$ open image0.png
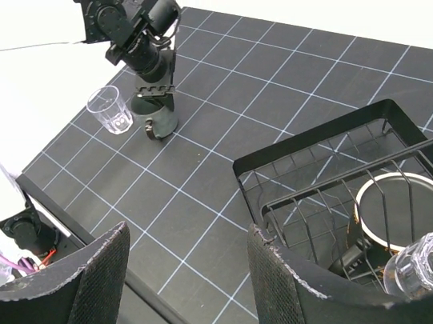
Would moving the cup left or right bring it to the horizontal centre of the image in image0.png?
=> Right
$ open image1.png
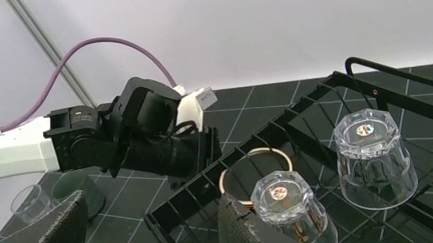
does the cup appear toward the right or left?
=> Right
